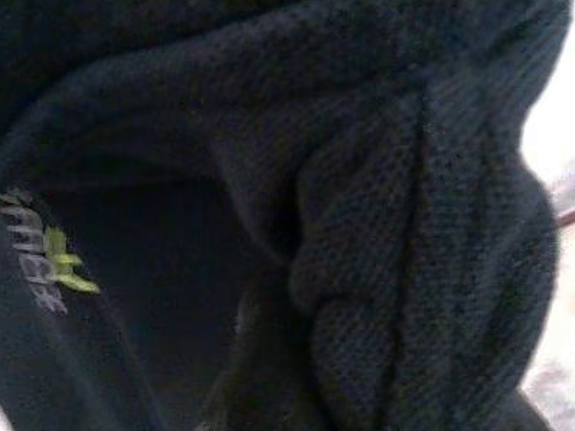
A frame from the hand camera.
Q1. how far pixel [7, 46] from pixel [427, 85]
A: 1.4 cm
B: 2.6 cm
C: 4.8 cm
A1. C

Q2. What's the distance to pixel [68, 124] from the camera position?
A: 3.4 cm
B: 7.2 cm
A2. B

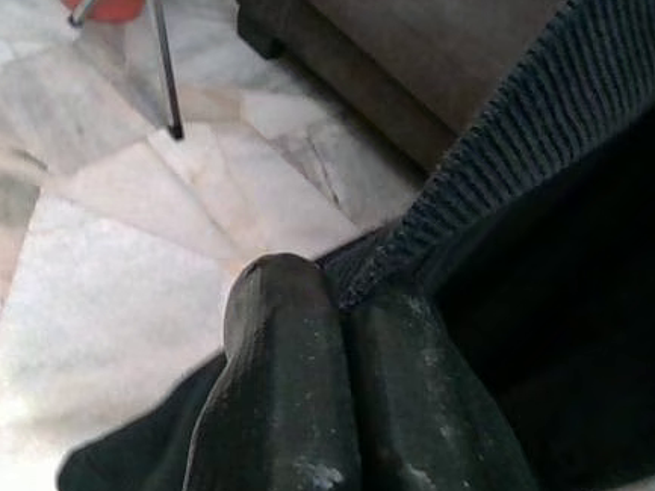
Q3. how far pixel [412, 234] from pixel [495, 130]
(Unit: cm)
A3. 1.6 cm

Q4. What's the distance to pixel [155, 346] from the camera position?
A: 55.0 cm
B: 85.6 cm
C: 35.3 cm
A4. B

